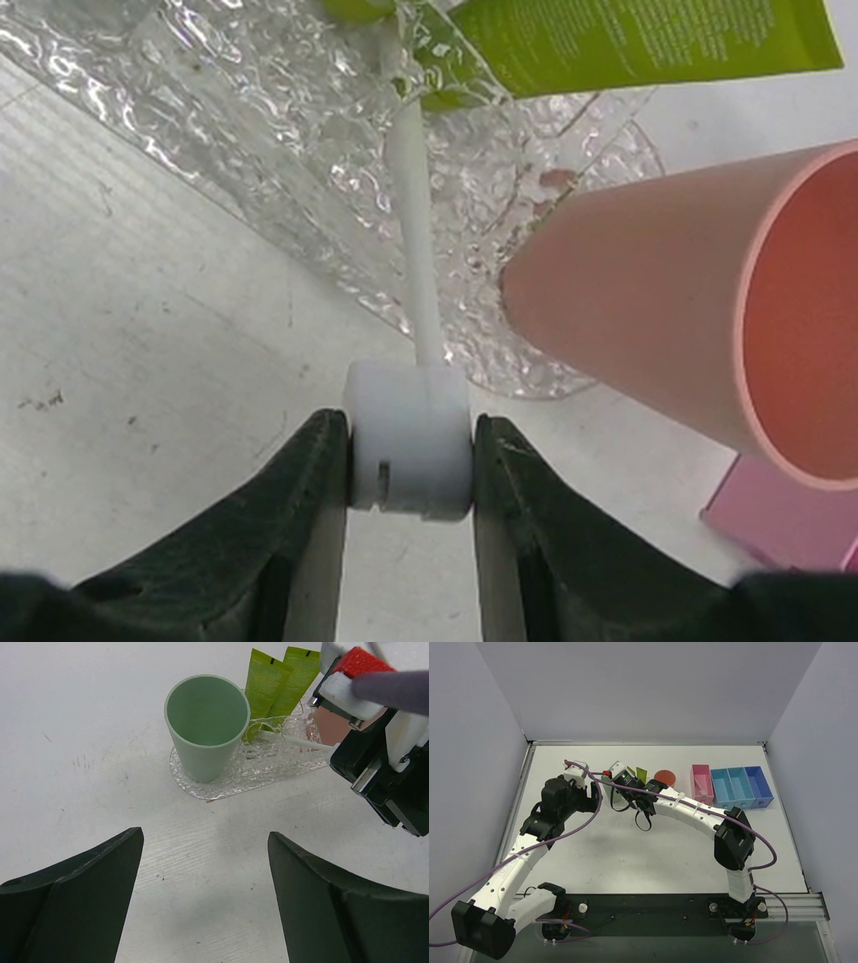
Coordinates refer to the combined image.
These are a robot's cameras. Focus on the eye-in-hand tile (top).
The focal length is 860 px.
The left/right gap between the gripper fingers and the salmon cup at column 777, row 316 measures 4.6 in to the right.
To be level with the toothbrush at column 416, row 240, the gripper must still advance 2.0 in.
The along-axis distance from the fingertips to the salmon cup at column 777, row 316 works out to 3.8 in.
